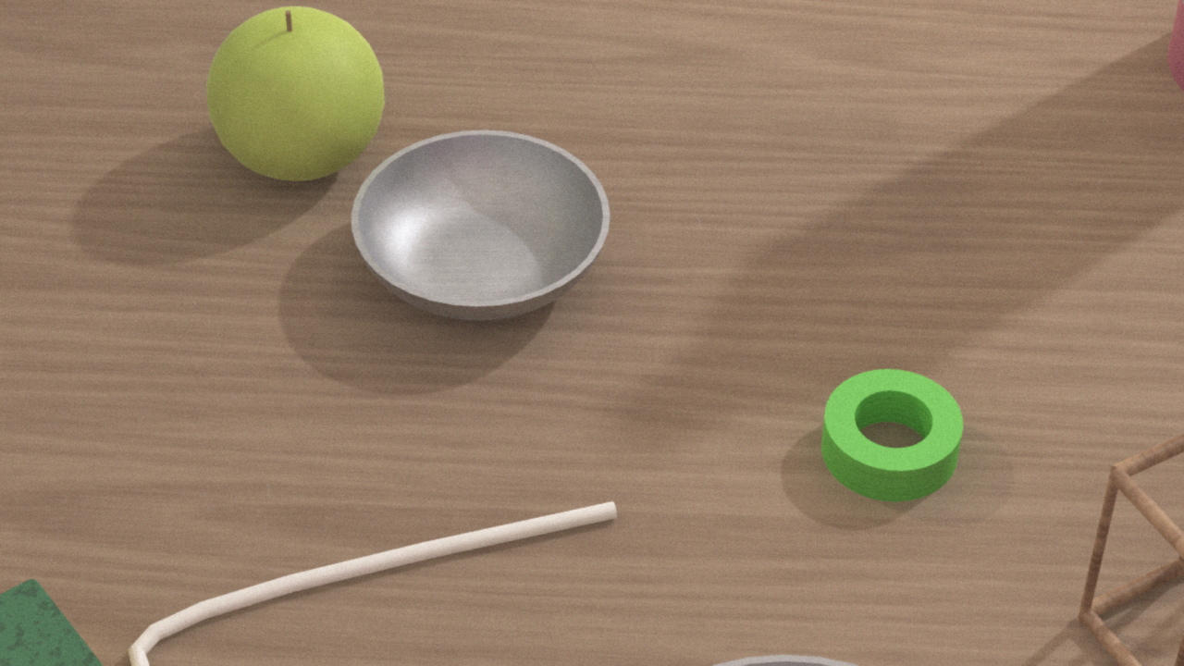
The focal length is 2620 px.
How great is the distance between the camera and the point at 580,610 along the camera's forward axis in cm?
102.2

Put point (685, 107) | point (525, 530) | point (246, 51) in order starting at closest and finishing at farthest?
point (525, 530), point (246, 51), point (685, 107)

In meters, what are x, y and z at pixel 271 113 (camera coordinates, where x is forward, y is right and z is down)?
(1.144, -0.140, -0.096)

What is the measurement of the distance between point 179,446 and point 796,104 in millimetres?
345

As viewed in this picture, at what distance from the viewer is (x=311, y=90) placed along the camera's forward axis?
1144 mm

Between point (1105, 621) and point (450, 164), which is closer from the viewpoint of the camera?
point (1105, 621)

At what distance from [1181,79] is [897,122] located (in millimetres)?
139

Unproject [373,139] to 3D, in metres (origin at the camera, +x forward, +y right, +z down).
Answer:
(1.216, -0.102, -0.090)

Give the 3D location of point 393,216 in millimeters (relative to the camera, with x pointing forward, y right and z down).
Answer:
(1160, -88, -51)

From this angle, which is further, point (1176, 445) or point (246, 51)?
point (246, 51)

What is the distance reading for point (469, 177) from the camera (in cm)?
117.8

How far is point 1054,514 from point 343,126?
1.156 ft

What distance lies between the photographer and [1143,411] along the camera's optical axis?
109.8 cm

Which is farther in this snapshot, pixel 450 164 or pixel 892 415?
pixel 450 164

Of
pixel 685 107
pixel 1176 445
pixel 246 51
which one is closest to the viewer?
pixel 1176 445

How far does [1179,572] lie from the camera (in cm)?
103.0

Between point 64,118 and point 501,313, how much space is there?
25.8 centimetres

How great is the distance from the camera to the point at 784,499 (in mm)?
1063

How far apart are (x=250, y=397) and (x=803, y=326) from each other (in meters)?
0.24

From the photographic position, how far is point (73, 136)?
121.5cm

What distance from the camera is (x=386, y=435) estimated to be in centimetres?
108.6

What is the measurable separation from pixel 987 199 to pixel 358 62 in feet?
0.95

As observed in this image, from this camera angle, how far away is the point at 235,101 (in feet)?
3.77
